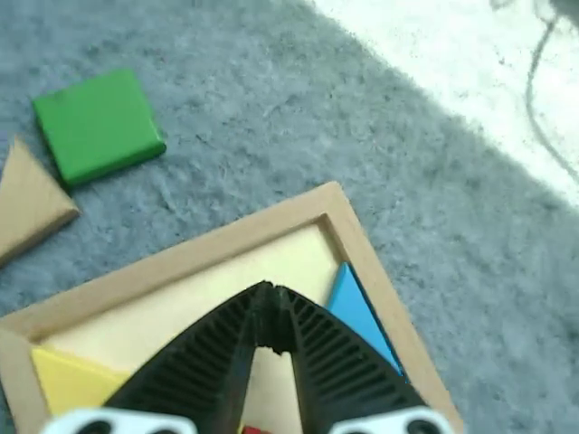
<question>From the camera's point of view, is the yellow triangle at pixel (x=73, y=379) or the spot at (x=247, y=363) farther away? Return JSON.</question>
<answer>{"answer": "yellow triangle at pixel (x=73, y=379)"}</answer>
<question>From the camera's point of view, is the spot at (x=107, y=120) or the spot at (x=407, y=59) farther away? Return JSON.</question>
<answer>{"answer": "spot at (x=407, y=59)"}</answer>
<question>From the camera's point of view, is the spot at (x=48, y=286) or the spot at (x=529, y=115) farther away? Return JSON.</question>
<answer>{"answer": "spot at (x=529, y=115)"}</answer>
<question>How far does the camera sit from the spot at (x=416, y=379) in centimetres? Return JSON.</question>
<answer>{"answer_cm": 13.5}</answer>
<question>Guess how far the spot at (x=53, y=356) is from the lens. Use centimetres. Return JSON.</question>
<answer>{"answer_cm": 12.6}</answer>
